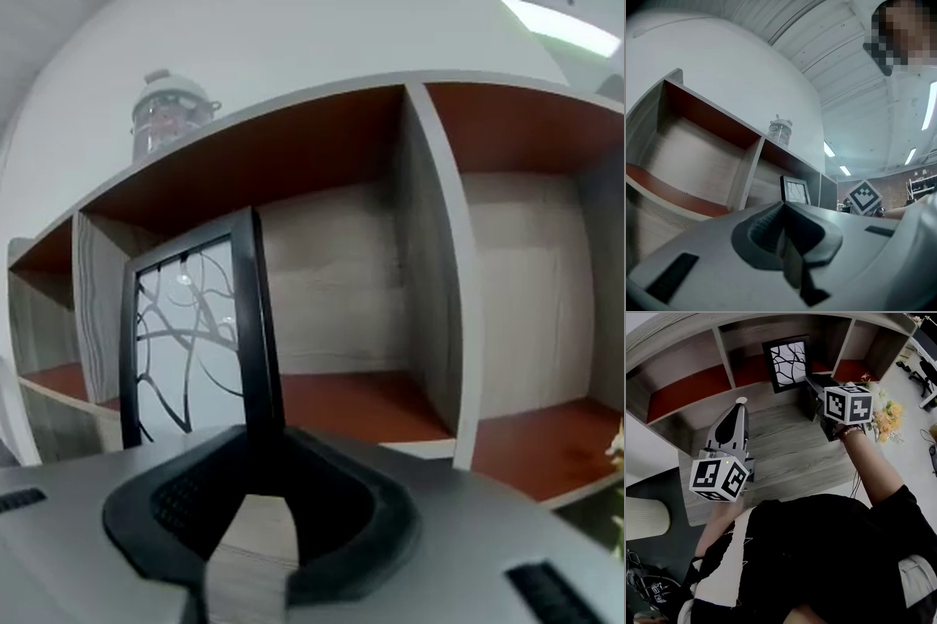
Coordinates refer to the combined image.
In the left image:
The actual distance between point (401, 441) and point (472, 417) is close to 1.7 in.
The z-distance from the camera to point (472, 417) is 4.5 in.
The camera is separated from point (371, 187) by 9.5 in.
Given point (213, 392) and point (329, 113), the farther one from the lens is point (329, 113).
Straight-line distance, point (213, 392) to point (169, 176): 7.7 in.
